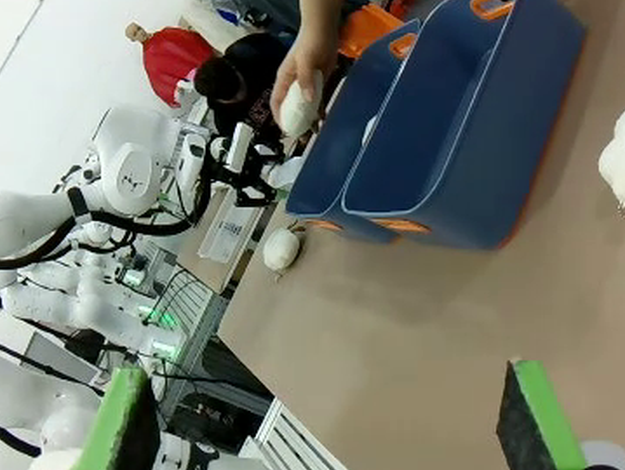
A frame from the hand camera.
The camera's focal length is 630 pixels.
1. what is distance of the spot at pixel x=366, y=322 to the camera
28.4 in from the camera.
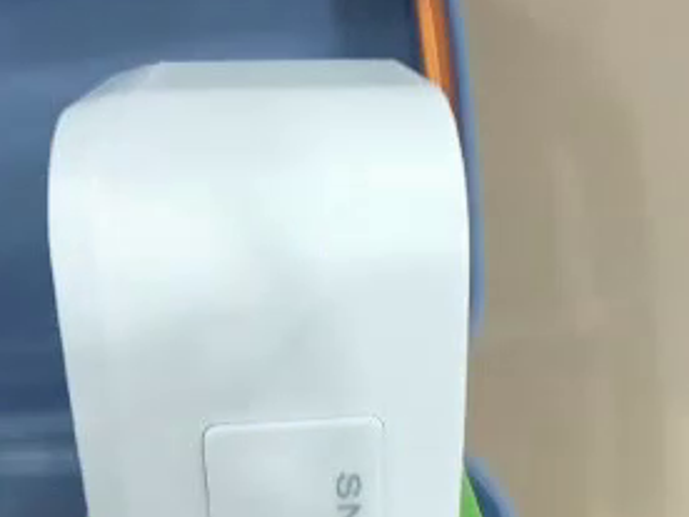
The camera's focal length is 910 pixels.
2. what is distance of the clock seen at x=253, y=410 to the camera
3.9 in from the camera.
